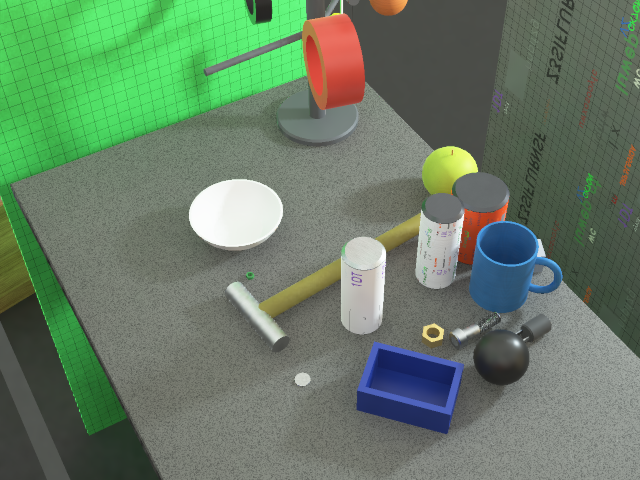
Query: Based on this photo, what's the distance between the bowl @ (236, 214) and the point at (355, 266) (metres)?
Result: 0.29 m.
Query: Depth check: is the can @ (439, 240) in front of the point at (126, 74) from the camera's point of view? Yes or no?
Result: Yes.
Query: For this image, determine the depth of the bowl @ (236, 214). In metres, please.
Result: 1.35 m.
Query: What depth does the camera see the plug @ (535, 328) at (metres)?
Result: 1.18 m.
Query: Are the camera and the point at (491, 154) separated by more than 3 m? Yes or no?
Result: No.
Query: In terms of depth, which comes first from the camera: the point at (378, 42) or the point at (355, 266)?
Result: The point at (355, 266).
